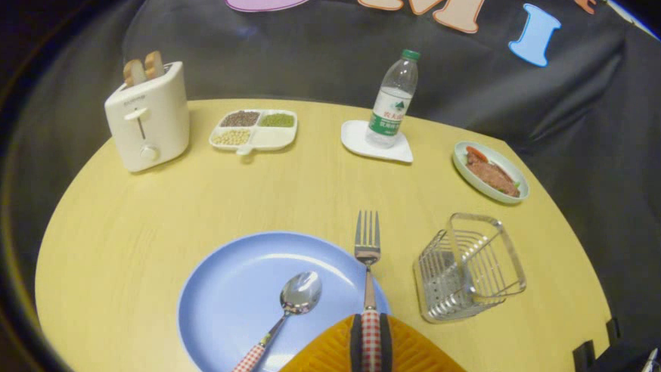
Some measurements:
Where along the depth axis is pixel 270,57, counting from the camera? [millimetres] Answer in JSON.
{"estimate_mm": 567}
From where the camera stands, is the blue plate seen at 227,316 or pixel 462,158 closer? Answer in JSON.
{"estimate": "blue plate seen at 227,316"}
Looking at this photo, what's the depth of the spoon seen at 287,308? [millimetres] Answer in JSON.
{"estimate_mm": 211}
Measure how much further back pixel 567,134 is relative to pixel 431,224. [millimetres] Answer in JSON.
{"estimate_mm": 283}
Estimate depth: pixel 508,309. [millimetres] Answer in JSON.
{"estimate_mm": 222}
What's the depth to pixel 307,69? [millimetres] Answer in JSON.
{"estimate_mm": 599}
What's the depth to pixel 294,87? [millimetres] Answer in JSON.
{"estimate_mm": 637}
